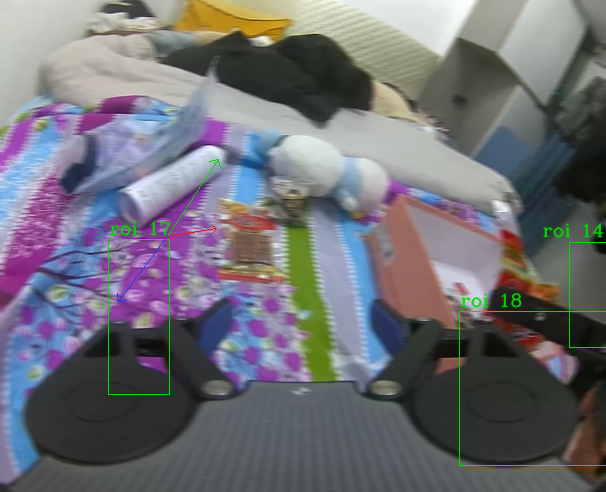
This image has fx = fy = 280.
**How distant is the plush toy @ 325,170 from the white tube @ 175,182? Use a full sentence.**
The white tube @ 175,182 and the plush toy @ 325,170 are 24.7 cm apart.

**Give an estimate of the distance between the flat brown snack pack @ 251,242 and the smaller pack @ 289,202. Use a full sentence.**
In the real scene, the flat brown snack pack @ 251,242 and the smaller pack @ 289,202 are separated by 9.0 cm, point to point.

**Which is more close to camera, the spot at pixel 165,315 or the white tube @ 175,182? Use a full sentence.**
Out of the spot at pixel 165,315 and the white tube @ 175,182, closest to the camera is the spot at pixel 165,315.

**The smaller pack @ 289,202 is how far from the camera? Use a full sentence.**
The picture puts the smaller pack @ 289,202 at a depth of 44.6 cm.

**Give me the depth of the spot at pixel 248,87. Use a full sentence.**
Relative to the camera, the spot at pixel 248,87 sits at a depth of 66.0 cm.

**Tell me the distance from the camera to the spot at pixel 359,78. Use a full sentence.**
The spot at pixel 359,78 is at a depth of 82.1 cm.

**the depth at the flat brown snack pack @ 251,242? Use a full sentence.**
Seen from the camera, the flat brown snack pack @ 251,242 lies at a depth of 41.2 cm.

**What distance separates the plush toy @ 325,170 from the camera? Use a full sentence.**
The camera sees the plush toy @ 325,170 at a depth of 47.5 cm.

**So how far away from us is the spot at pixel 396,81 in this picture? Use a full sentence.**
Measured from the camera, the spot at pixel 396,81 is 173.4 cm away.

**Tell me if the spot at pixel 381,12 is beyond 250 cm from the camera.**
no

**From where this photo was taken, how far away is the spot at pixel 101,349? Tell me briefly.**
The spot at pixel 101,349 sits 7.0 cm from the camera.

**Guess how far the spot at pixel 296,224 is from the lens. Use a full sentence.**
The picture puts the spot at pixel 296,224 at a depth of 47.5 cm.

